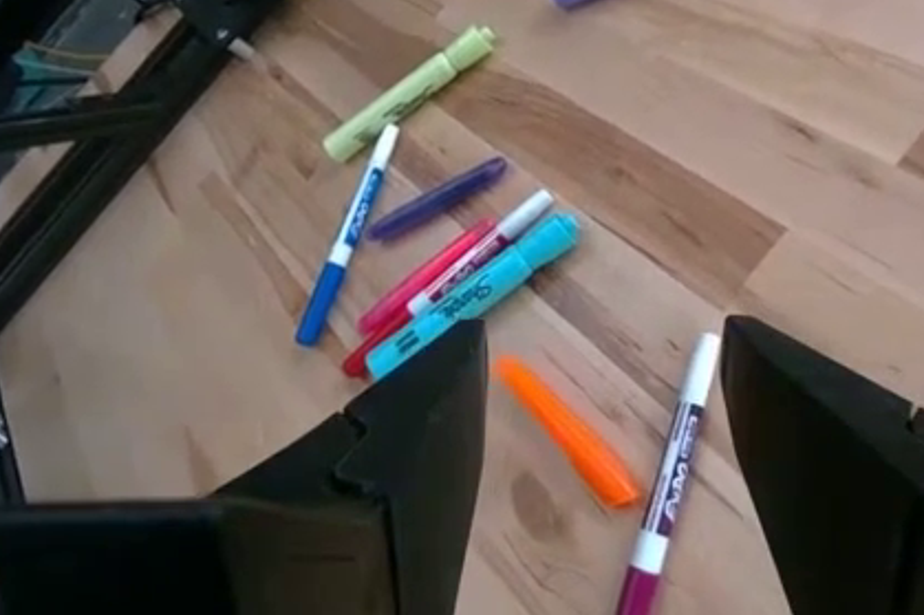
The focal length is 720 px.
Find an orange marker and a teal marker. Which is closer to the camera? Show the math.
Orange marker: at (598, 464), depth ~ 28.0 cm
Teal marker: at (554, 236), depth ~ 33.0 cm
Depths: 28.0 < 33.0
Closer to the camera: orange marker
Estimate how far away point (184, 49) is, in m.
0.57
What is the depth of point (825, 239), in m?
0.28
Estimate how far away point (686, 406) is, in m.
0.27
